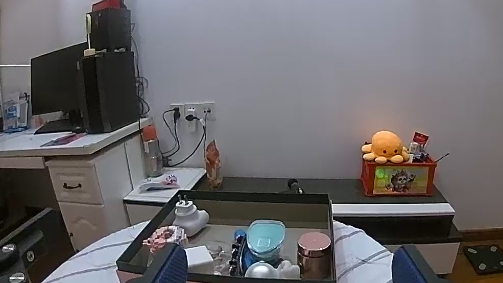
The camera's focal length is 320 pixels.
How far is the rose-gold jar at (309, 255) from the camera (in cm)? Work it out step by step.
Real size ≈ 4.3 cm
Edges: (297, 255), (330, 255)
Size in pixels = 330 - 297 = 33 px
Depth = focal length · real size / size in pixels = 320 · 4.3 / 33 = 41.7 cm
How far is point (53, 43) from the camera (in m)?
1.456
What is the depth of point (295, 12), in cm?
133.8
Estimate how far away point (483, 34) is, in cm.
127.1
